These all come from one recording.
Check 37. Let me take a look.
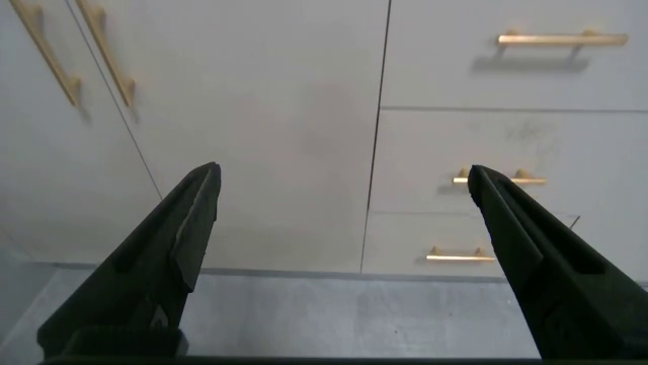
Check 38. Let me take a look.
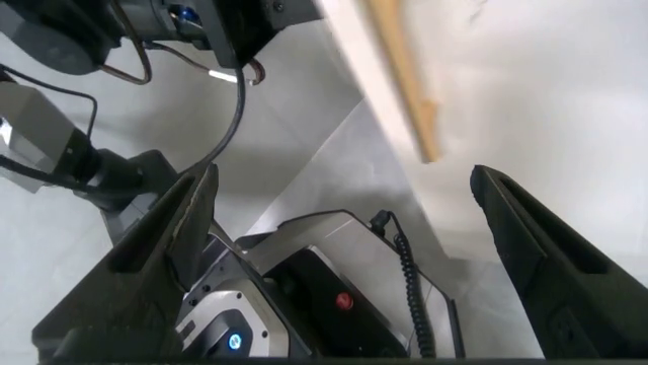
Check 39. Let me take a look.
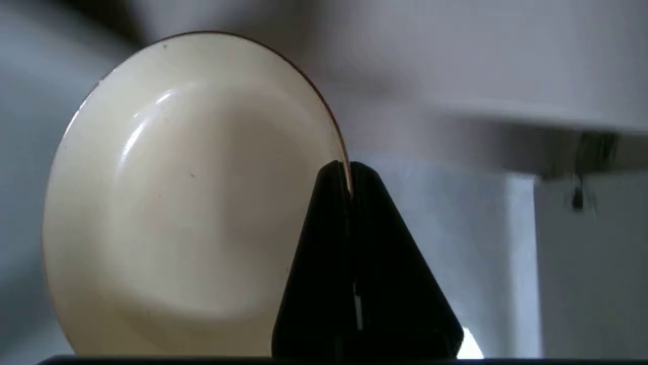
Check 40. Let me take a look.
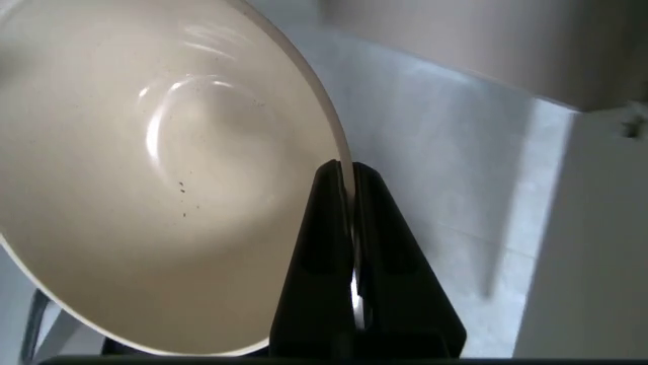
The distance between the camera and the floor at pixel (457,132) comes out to 23.1 inches.
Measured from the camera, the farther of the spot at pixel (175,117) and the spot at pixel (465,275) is the spot at pixel (465,275).
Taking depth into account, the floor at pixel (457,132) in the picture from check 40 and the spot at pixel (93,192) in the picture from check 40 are 21.8 inches apart.
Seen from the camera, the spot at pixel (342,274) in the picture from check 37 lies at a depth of 33.2 inches.
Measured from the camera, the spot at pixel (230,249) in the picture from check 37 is 30.1 inches away.
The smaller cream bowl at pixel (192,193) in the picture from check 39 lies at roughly 6.9 inches from the camera.
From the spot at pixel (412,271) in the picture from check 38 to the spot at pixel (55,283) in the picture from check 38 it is 32.5 inches.
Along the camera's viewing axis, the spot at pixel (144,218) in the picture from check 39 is 6.8 inches out.
